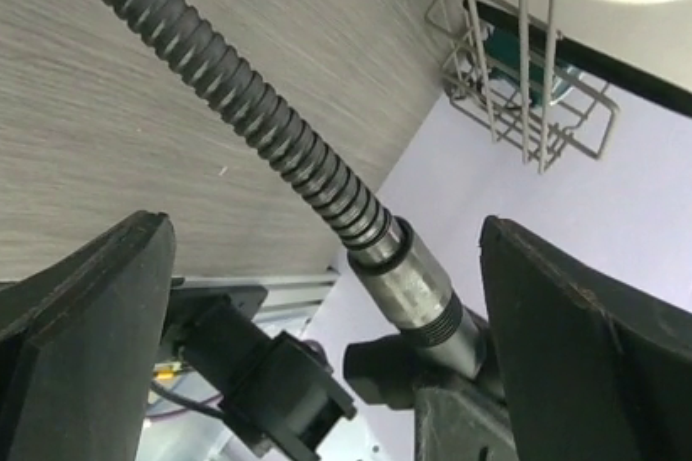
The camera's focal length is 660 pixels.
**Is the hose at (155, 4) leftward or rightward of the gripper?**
I'm going with left.

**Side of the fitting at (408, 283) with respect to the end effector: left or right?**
Going by the photo, right.

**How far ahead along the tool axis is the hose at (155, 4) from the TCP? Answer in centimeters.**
The hose at (155, 4) is 1.8 cm ahead.

